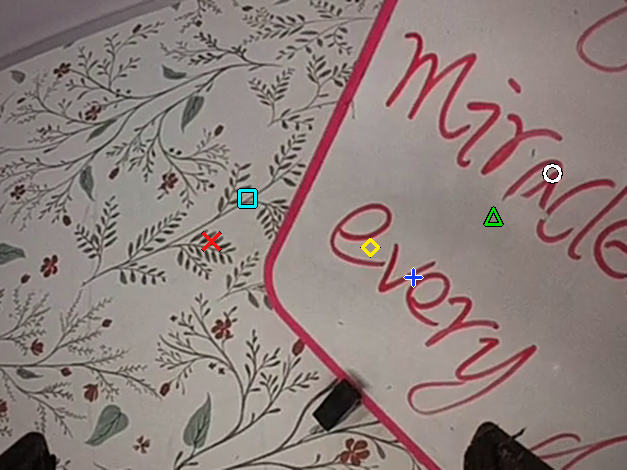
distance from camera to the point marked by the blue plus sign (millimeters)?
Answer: The point marked by the blue plus sign sits about 221 mm away.
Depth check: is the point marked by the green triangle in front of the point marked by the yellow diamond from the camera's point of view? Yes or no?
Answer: Yes
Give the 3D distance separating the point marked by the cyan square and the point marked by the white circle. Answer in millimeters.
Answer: I'd say 205 mm.
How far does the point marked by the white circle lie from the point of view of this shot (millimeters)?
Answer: 174 mm from the camera.
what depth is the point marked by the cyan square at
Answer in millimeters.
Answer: Roughly 332 mm from the viewpoint.
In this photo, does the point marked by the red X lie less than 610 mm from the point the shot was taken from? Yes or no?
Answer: Yes
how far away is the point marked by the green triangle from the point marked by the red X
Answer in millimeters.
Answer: I get 189 mm.
